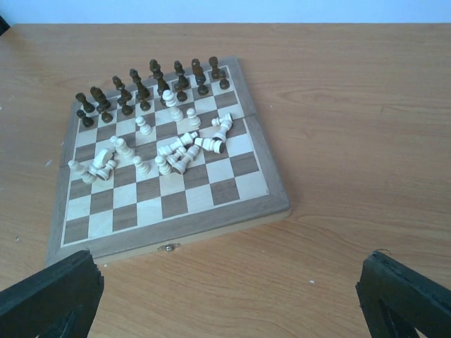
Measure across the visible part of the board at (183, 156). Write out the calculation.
True span ~ 28.3 cm
Endpoints: (57, 190), (263, 135)
Span in pixels = sqrt((263 - 57)**2 + (190 - 135)**2) = 213 px
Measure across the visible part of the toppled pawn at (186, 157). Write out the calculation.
True span ~ 4.4 cm
Endpoints: (176, 172), (196, 145)
Span in pixels = sqrt((196 - 176)**2 + (172 - 145)**2) = 34 px
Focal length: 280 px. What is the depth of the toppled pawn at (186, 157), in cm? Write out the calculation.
Distance = focal length * true span / span in pixels = 280 * 4.4 / 34 = 36.2 cm
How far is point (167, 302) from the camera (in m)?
0.290
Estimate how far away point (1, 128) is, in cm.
49.9
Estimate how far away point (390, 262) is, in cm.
7.9
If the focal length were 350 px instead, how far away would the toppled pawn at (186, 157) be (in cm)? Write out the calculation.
Distance = focal length * true span / span in pixels = 350 * 4.4 / 34 = 45.3 cm
